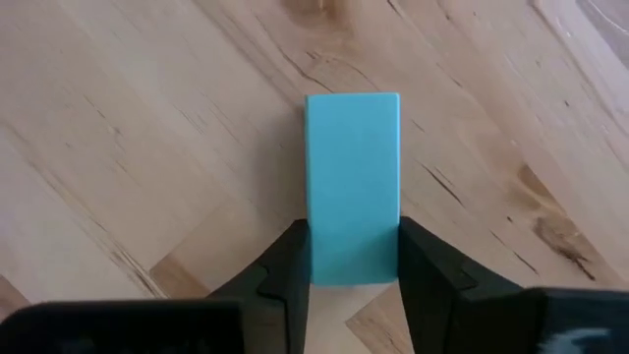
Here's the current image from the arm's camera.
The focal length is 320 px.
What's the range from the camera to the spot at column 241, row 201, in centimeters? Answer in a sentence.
In this image, the depth of the spot at column 241, row 201 is roughly 11.5 cm.
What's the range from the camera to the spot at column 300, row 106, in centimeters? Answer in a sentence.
In this image, the depth of the spot at column 300, row 106 is roughly 11.1 cm.
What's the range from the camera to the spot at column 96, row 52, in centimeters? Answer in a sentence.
In this image, the depth of the spot at column 96, row 52 is roughly 11.0 cm.
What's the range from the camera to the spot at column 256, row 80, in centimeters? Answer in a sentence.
In this image, the depth of the spot at column 256, row 80 is roughly 11.0 cm.
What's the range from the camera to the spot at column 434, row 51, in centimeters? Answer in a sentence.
In this image, the depth of the spot at column 434, row 51 is roughly 10.8 cm.
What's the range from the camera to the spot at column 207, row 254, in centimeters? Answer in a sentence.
In this image, the depth of the spot at column 207, row 254 is roughly 11.8 cm.
